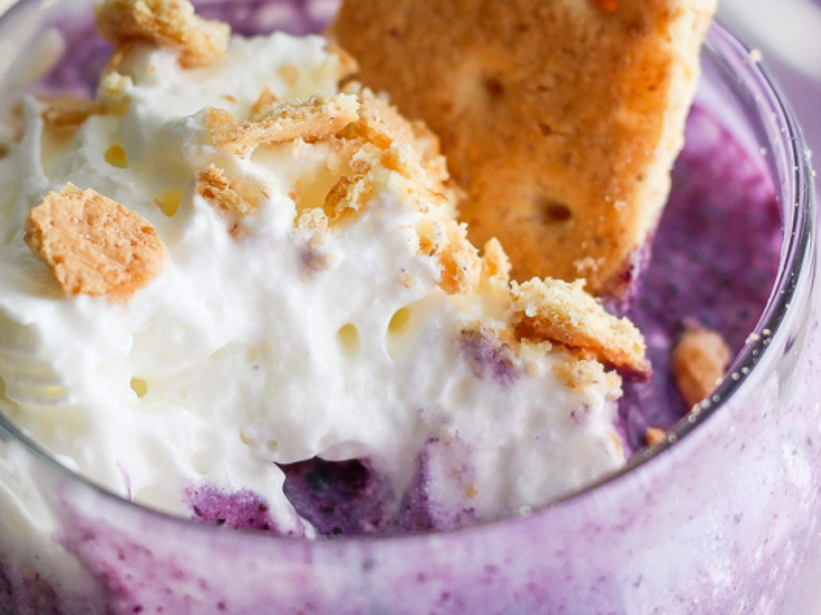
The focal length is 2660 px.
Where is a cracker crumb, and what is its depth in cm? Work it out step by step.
Location: (95, 244)
Edge pixels: (28, 215), (158, 272)
Apparent span = √((158 − 28)² + (272 − 215)²) = 142 px
Real span ≈ 1.1 cm
Distance from the camera = focal length × real span / apparent span = 2660 × 1.1 / 142 = 20.6 cm
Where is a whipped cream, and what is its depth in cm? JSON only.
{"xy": [271, 300], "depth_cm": 20.0}
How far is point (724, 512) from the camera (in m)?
0.199
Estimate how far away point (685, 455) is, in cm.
19.3
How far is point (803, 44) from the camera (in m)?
0.268
